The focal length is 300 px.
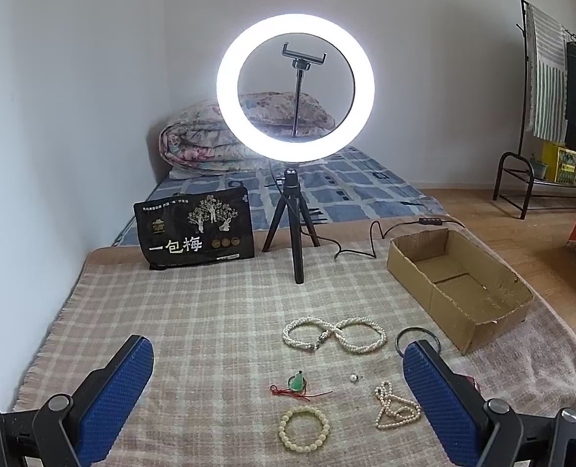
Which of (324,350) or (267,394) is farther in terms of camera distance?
(324,350)

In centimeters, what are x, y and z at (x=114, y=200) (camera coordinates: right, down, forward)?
(-52.5, -11.0, 81.1)

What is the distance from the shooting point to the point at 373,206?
2.938ft

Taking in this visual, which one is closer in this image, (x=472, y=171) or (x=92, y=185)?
(x=92, y=185)

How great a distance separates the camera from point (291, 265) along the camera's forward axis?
0.598 metres

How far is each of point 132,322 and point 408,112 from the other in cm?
189.4

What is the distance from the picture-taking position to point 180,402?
32.2 cm

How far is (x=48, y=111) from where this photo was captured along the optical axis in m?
0.455

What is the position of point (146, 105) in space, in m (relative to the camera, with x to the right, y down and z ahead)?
(-0.601, -0.566, 1.122)

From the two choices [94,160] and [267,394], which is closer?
[267,394]

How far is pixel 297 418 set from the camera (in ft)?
1.003

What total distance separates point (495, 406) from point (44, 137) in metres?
0.730

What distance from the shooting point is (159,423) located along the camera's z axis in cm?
28.9

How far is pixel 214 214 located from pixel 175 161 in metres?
0.717

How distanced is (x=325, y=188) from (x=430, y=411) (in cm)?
100.1

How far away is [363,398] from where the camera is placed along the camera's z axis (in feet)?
1.064

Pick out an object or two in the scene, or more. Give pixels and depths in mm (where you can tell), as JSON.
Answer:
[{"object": "small necklace", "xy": [394, 405]}, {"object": "blanket", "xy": [186, 317], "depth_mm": 466}, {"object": "bead bracelet", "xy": [304, 430]}, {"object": "bag", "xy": [194, 234], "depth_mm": 586}, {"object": "ring light tripod", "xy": [293, 234]}, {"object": "twisted necklace", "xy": [335, 330]}]

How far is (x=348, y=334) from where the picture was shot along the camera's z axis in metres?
0.427
